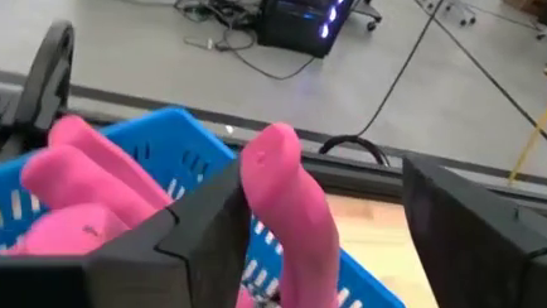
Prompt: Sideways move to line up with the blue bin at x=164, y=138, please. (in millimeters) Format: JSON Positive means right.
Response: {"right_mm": -75}

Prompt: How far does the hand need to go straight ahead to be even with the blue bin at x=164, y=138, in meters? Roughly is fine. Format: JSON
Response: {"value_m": 0.10}

